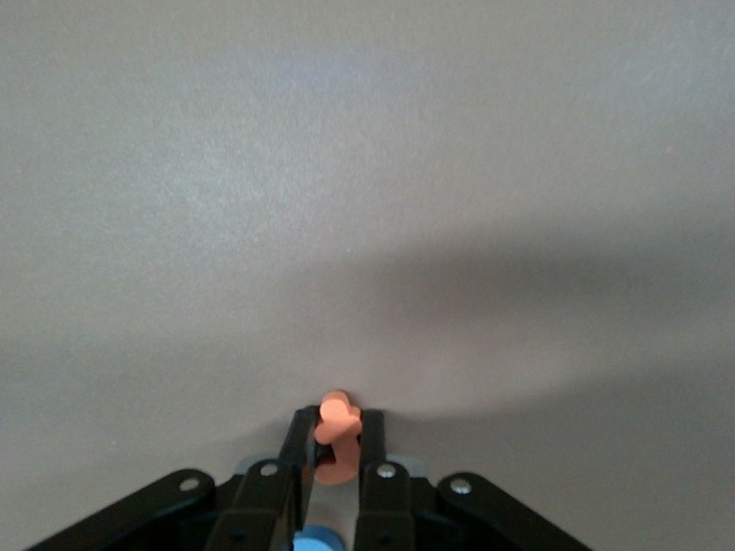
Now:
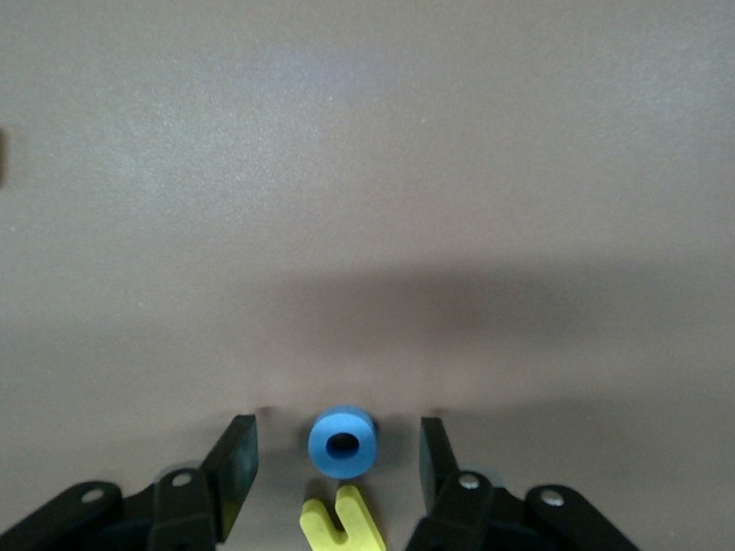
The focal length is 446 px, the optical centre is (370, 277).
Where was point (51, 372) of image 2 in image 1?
[44, 507]
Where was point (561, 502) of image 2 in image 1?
on the gripper
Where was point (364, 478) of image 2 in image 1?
out of view
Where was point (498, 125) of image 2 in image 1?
[425, 247]
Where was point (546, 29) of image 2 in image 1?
[462, 146]
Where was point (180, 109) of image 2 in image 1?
[126, 263]
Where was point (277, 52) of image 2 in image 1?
[204, 201]
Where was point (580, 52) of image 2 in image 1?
[501, 164]
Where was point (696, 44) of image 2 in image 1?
[623, 141]
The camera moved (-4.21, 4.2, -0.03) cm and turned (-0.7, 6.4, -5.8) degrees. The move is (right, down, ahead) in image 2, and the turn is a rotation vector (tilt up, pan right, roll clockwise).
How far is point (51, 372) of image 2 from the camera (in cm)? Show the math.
Same point in image 1: (44, 507)
Lens distortion: small
With the camera's turn undone = (44, 507) rotated by (0.7, -6.4, 5.8) degrees = (-62, 483)
Disparity in x = -62 - 51 = -113 px
Pixels from centre = -62 - 370 = -432 px
Depth = (focal length · move right - pixels from centre · move ahead) / disparity = (446 · (-4.21) - (-432) · (-0.03)) / (-113) = (-1877.66 - 12.96) / (-113) = -1890.62 / (-113) = 16.7 cm
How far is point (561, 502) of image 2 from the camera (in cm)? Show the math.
Same point in image 1: it moves with the camera, so can't triangulate
Estimated depth ≈ 10.2 cm
